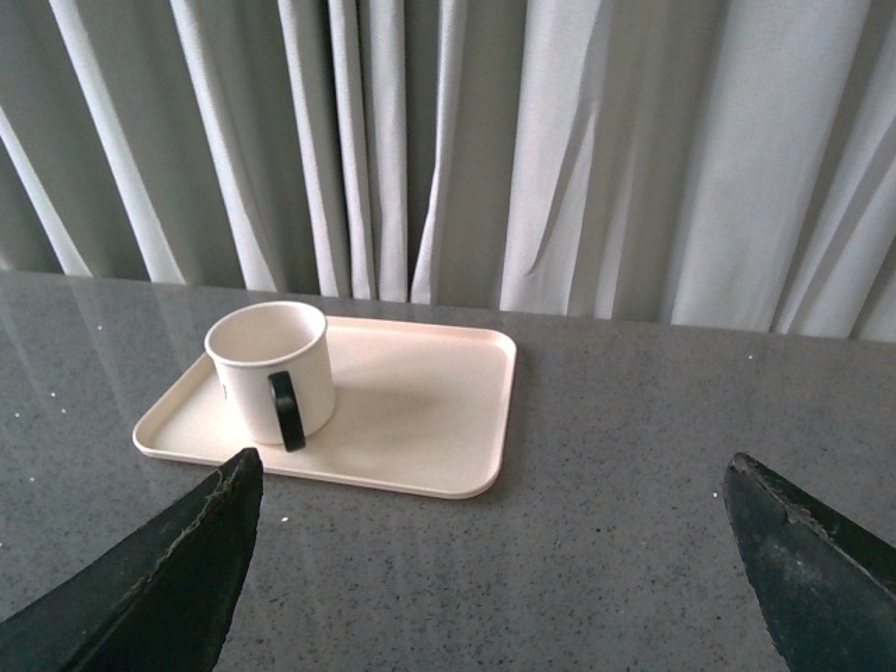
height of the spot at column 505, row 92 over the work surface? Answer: Its height is 23.3 cm.
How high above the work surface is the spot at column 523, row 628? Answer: Its height is 0.0 cm.
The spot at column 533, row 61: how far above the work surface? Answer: It's 26.4 cm up.
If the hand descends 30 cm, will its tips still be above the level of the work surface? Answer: no
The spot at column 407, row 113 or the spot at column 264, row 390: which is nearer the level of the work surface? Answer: The spot at column 264, row 390 is lower.
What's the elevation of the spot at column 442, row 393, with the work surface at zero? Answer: Its height is 0.0 cm.
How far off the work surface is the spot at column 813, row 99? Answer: It's 23.8 cm up.
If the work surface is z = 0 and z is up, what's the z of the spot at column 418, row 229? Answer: It's 9.2 cm up.
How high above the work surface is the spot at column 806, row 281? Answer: Its height is 7.1 cm.
